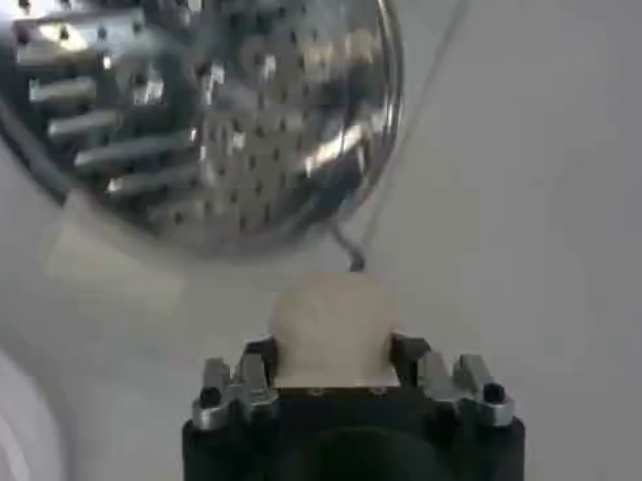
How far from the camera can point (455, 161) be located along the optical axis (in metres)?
0.708

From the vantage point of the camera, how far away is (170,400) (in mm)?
454

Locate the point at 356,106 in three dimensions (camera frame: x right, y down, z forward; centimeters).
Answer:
(3.1, -11.8, 37.8)

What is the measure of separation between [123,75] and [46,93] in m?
0.052

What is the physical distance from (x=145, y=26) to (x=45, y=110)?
9.6 centimetres

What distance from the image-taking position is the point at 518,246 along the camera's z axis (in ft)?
2.584

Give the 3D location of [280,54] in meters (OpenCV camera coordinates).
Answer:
(-0.035, -0.162, 0.372)

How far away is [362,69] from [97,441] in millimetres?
436

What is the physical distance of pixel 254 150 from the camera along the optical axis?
358 mm

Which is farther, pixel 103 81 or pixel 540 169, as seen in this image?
pixel 540 169

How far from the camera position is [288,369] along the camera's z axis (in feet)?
0.615

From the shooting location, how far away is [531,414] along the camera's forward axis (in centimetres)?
77.9

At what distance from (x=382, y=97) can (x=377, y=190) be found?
0.861ft

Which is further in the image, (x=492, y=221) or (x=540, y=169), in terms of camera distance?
(x=540, y=169)

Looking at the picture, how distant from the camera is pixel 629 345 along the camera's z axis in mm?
974

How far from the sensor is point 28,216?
0.390 metres

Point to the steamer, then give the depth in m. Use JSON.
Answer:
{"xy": [182, 113], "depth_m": 0.326}
